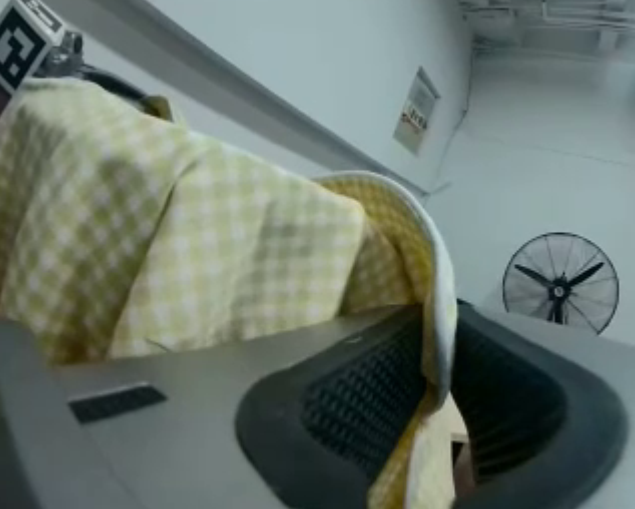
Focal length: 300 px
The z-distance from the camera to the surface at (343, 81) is 1386 millimetres.
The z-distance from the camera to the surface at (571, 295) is 1584 millimetres.
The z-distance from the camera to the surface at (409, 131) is 1929 millimetres.
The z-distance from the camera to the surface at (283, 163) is 1558 millimetres.
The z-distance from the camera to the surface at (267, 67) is 1116 millimetres.
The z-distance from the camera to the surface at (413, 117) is 1895 millimetres.
